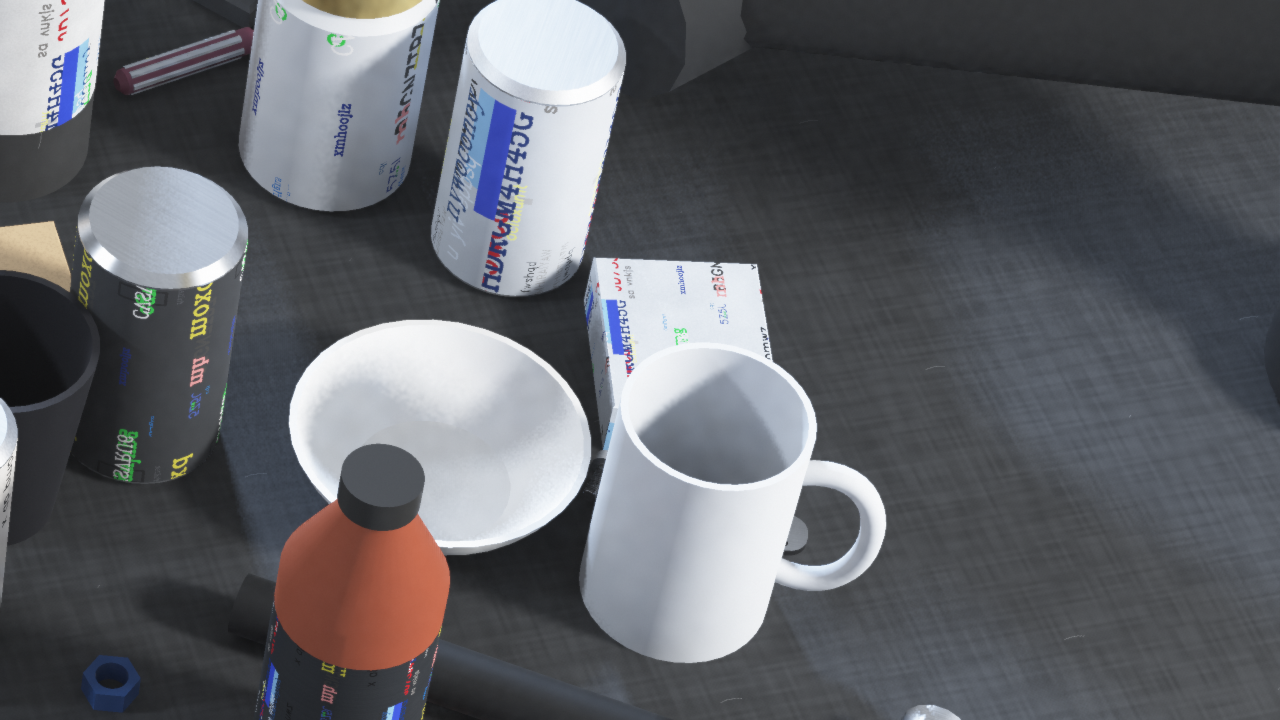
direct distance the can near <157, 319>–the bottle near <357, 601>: 0.18 meters
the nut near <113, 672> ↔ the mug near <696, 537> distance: 0.23 meters
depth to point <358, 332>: 1.88 meters
